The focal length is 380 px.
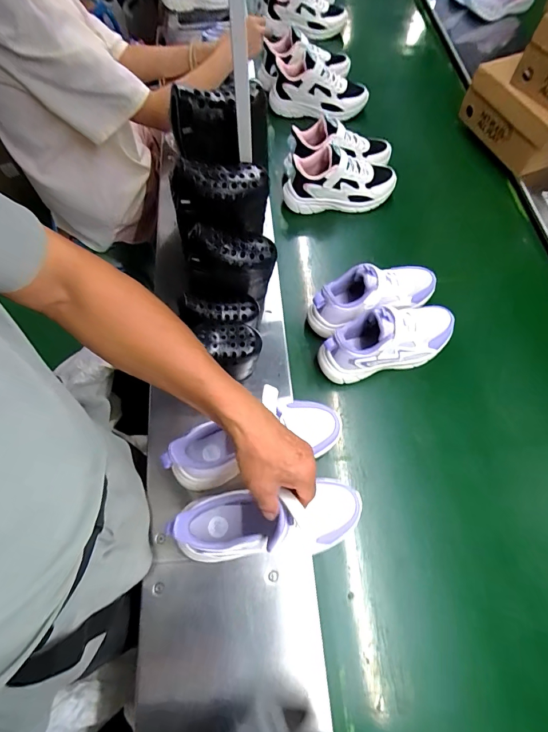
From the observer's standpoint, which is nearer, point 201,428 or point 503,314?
point 201,428

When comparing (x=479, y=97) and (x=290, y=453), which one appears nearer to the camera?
(x=290, y=453)

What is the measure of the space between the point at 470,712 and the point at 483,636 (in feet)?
0.281

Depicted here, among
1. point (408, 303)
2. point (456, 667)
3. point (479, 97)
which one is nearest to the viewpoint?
point (456, 667)

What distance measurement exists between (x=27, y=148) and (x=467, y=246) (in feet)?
3.273

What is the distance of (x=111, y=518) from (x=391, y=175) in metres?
0.813

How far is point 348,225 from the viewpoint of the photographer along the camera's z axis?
0.832 m

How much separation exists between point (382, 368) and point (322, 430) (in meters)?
0.172

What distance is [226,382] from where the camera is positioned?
0.368m

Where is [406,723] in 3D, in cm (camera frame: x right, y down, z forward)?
(16.7, 44.9, 47.3)

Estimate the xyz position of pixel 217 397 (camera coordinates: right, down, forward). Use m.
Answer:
(-0.054, 0.030, 0.358)

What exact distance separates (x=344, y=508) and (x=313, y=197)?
0.612m

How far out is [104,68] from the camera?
73.4cm

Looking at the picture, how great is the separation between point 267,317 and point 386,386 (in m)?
0.246

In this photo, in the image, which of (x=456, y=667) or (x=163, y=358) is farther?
(x=456, y=667)

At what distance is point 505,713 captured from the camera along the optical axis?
468 mm

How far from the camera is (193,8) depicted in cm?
110.4

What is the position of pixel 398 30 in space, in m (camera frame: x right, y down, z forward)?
(0.430, -1.159, 1.297)

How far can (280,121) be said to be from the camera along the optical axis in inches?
38.85

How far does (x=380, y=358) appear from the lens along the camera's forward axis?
2.004 ft

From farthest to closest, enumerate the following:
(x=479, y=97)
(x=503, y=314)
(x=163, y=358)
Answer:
(x=479, y=97) > (x=503, y=314) > (x=163, y=358)

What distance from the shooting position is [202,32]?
108.1 centimetres

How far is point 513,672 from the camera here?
489mm
